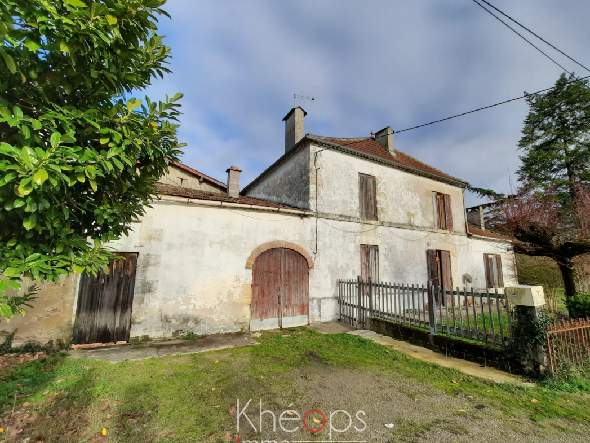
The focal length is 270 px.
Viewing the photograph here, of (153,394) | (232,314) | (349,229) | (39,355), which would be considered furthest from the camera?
(349,229)

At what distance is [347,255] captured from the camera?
10109mm

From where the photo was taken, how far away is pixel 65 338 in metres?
6.32

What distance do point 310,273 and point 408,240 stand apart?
212 inches

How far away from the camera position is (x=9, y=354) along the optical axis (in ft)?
18.5

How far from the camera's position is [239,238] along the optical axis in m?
8.27

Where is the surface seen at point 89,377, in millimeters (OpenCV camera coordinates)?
(-3359, 2561, 4473)

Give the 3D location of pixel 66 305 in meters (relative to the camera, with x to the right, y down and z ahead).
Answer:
(-5.33, 1.96, 6.39)

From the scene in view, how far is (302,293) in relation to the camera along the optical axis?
8.99 meters

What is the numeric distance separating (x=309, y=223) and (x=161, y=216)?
15.3ft

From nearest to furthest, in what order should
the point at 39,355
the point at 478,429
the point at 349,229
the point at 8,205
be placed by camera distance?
the point at 8,205, the point at 478,429, the point at 39,355, the point at 349,229

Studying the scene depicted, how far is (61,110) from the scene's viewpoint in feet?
7.04

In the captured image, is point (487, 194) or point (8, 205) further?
point (487, 194)

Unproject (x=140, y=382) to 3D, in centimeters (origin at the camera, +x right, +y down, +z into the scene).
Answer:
(-245, 256, 431)

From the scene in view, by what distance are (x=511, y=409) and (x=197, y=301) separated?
22.6 feet

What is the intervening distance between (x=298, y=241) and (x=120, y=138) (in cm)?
722

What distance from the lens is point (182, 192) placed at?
8.51 m

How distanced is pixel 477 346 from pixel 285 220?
605cm

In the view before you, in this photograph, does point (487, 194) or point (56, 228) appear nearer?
point (56, 228)

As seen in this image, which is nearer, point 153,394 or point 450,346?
point 153,394

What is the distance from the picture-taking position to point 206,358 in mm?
5630

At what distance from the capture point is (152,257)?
7203 mm

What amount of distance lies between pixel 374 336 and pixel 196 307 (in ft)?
16.2
